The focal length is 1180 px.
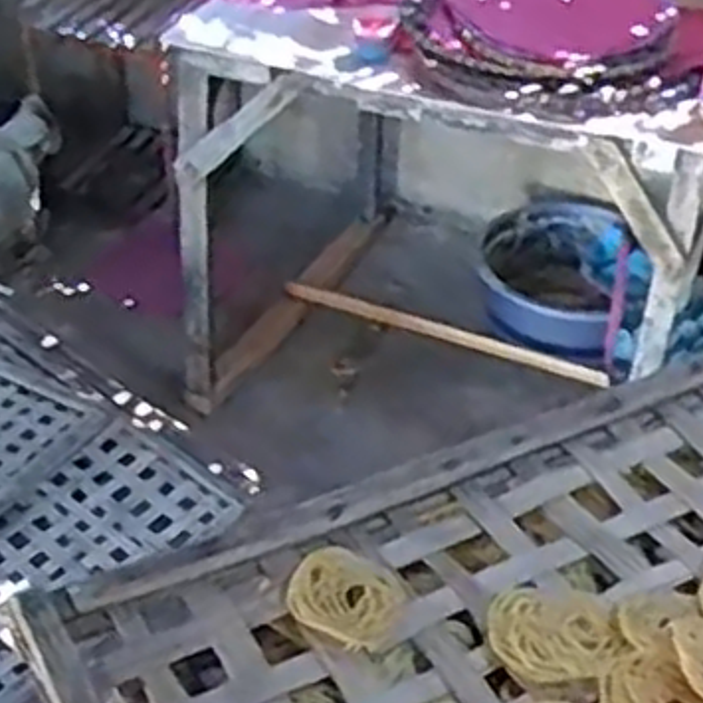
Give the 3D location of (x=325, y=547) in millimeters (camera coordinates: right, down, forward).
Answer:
(-13, 102, 613)

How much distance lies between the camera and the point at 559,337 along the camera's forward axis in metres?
2.229

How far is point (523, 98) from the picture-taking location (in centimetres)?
159.5

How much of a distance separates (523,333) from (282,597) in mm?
1687

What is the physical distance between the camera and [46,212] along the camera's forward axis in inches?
90.72

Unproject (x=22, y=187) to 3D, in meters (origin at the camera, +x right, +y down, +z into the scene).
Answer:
(-0.607, -0.303, 2.192)

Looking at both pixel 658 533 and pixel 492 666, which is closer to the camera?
pixel 492 666

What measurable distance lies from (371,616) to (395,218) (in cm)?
197.0

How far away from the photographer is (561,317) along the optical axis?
2.227 m

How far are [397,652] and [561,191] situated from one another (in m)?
1.892

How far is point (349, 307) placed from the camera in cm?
223.2

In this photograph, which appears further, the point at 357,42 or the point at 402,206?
the point at 402,206

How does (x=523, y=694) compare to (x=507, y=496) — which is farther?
(x=507, y=496)

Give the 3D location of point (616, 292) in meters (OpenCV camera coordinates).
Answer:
(0.475, -0.106, 2.130)

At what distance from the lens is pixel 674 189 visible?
1.569 meters

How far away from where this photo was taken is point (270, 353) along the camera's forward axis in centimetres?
219.0

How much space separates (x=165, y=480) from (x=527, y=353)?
93.0 centimetres

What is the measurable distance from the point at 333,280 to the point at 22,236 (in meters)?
0.637

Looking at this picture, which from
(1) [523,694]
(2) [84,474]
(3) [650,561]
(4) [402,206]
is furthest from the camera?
(4) [402,206]

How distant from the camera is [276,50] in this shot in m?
1.744

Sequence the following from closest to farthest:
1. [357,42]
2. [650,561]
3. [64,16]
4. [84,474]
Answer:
[650,561] < [84,474] < [357,42] < [64,16]

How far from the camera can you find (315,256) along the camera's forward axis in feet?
8.100

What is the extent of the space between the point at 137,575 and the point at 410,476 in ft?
0.541
